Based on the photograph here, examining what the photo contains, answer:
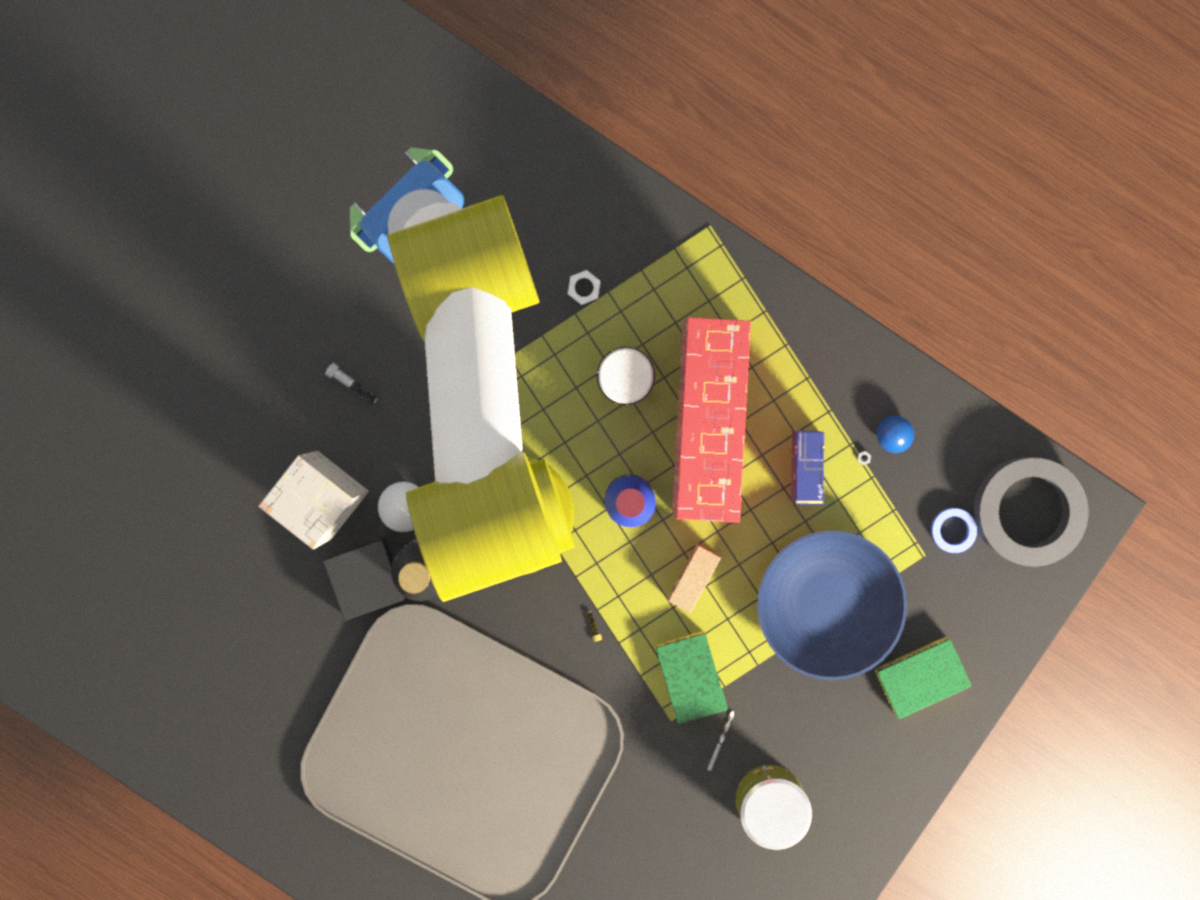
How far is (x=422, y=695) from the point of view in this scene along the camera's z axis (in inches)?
114.83

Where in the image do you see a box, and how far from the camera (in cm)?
[807,467], 283.7 cm

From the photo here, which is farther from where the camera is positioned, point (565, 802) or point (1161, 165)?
point (1161, 165)

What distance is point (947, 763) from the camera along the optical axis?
9.587ft

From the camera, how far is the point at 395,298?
2.909m

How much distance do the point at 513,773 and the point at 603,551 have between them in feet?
0.850

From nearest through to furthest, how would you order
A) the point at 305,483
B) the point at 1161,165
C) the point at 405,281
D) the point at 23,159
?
the point at 405,281
the point at 305,483
the point at 23,159
the point at 1161,165

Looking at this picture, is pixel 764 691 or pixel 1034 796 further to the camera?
pixel 1034 796

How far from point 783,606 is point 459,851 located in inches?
17.29

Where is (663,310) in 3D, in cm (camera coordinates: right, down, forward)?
(6.8, -15.0, 290.7)

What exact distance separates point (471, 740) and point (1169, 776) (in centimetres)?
125.1

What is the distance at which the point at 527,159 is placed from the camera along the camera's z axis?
2.906 meters

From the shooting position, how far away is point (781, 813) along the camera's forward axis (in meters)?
2.813

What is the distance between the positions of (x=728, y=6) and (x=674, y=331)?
37.34 inches

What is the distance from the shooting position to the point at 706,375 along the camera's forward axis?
8.985 ft

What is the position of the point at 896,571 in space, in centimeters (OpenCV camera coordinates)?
(31.5, 12.9, 286.8)

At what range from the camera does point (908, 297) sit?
3728mm

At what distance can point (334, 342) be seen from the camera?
9.549 ft
